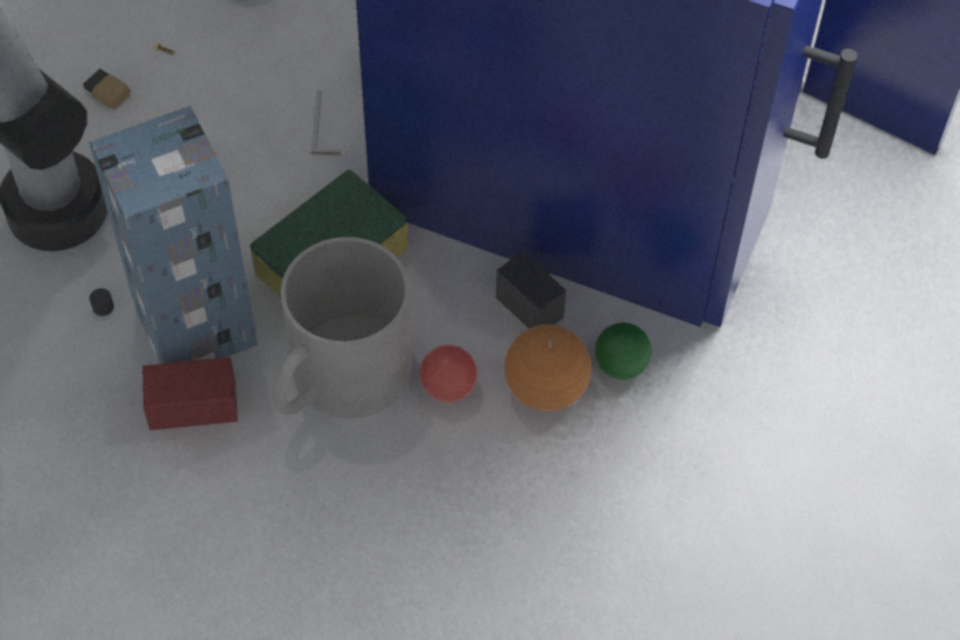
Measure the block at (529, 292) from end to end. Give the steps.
Actual size ≈ 6.1 cm
Opposite edges: (501, 266), (559, 320)
Size in the image = √((559 − 501)² + (320 − 266)²) = 79 px
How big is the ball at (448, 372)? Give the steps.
Actual size ≈ 4.2 cm
Opposite edges: (448, 344), (448, 401)
Size in the image = 401 − 344 = 57 px
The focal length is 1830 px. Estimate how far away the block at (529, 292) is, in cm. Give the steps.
Depth = focal length × actual size ÷ size in the image = 1830 × 6.1 ÷ 79 = 141.3 cm
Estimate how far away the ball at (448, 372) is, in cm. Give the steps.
Depth = focal length × actual size ÷ size in the image = 1830 × 4.2 ÷ 57 = 134.8 cm
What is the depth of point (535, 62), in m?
1.222
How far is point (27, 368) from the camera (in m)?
1.373
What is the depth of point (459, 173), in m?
1.362
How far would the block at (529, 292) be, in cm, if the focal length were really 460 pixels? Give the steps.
Depth = focal length × actual size ÷ size in the image = 460 × 6.1 ÷ 79 = 35.5 cm
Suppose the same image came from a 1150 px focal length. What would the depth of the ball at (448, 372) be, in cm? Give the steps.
Depth = focal length × actual size ÷ size in the image = 1150 × 4.2 ÷ 57 = 84.7 cm
